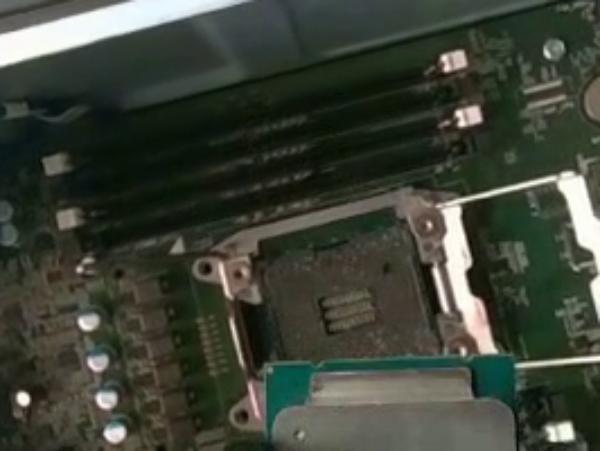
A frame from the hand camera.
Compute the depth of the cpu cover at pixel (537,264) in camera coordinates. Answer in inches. 12.9
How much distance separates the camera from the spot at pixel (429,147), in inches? 12.9
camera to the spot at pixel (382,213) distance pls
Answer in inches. 13.0
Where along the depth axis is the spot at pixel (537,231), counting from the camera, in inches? 12.9
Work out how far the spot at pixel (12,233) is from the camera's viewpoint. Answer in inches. 13.1
